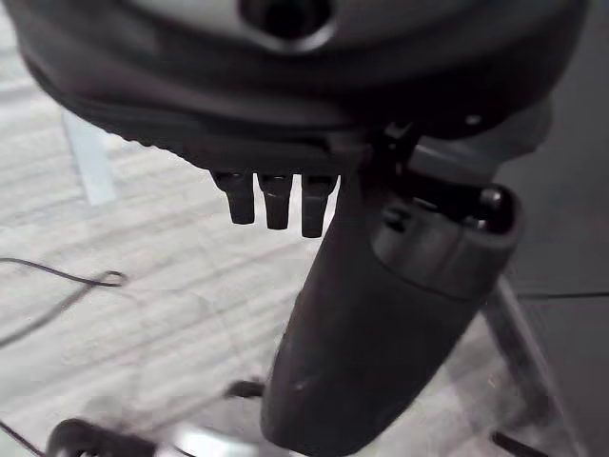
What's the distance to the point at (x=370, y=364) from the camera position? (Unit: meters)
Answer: Roughly 0.079 m
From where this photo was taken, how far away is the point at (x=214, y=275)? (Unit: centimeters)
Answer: Roughly 59.8 cm
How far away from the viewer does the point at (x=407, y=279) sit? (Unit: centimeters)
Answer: Roughly 6.5 cm
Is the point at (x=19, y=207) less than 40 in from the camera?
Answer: Yes
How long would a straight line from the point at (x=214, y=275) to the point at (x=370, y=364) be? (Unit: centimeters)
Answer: Roughly 56.1 cm
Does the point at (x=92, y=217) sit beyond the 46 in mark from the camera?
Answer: No
